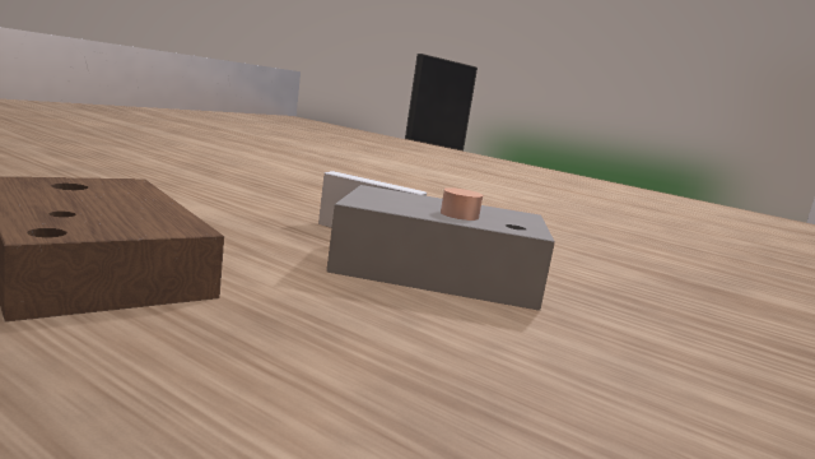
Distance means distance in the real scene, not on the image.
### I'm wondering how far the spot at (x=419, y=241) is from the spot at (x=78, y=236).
7 in

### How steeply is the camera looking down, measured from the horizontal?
13 degrees

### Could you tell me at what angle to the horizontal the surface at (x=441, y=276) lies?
90 degrees

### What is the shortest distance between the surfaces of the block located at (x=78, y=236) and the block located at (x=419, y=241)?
3 in

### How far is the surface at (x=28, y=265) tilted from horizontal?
90 degrees

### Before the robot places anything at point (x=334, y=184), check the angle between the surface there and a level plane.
90 degrees

